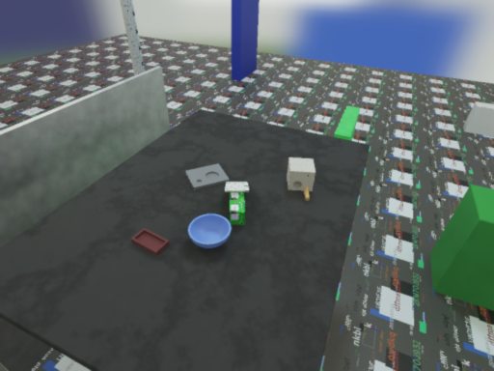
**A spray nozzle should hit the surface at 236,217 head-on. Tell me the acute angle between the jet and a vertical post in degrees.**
About 90 deg.

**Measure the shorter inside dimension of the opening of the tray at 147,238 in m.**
About 0.034 meters.

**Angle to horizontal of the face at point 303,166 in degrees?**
About 1 deg.

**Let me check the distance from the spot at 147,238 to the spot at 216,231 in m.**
About 0.178 meters.

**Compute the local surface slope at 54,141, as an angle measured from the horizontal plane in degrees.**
About 90 deg.

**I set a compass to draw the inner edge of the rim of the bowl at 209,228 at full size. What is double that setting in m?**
About 0.098 meters.

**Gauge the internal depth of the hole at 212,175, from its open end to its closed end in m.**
About 0.007 meters.

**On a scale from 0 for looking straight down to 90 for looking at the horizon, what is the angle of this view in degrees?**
About 53 deg.

